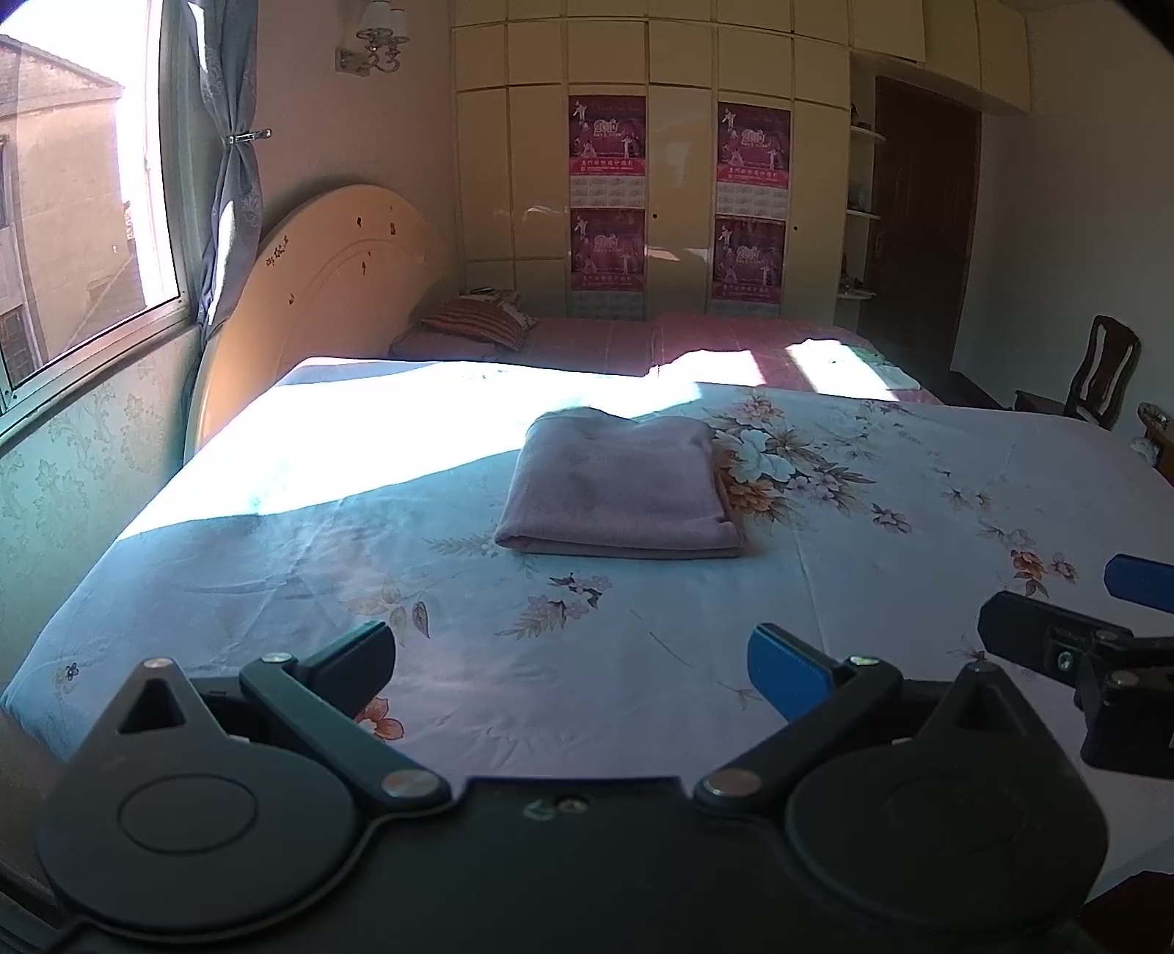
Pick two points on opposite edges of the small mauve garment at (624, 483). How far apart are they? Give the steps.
True size ~ 22.4 cm
Opposite edges: (512, 477), (724, 490)
Apparent size = sqrt((724 - 512)**2 + (490 - 477)**2) = 212 px
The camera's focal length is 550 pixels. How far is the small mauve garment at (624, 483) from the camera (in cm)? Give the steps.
Distance = focal length * true size / apparent size = 550 * 22.4 / 212 = 58.1 cm
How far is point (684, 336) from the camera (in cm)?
201.4
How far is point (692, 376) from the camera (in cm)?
159.2
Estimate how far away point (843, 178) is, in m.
2.281
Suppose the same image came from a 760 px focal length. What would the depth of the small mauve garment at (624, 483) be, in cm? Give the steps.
Distance = focal length * true size / apparent size = 760 * 22.4 / 212 = 80.3 cm
